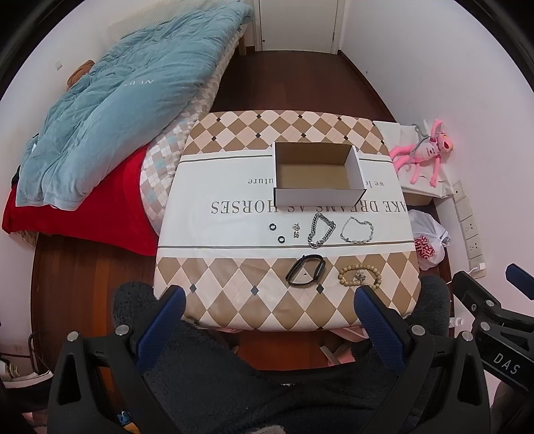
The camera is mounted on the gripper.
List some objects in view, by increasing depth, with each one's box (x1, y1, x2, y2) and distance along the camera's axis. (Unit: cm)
beaded bracelet: [338, 264, 381, 290], 35.4 cm
black bracelet: [285, 254, 325, 286], 37.1 cm
silver chain bracelet: [307, 212, 336, 249], 40.4 cm
bed: [2, 23, 246, 255], 44.8 cm
white cardboard box: [272, 142, 366, 207], 45.1 cm
white plastic bag: [408, 210, 450, 270], 65.9 cm
pink plush toy: [389, 120, 453, 188], 76.8 cm

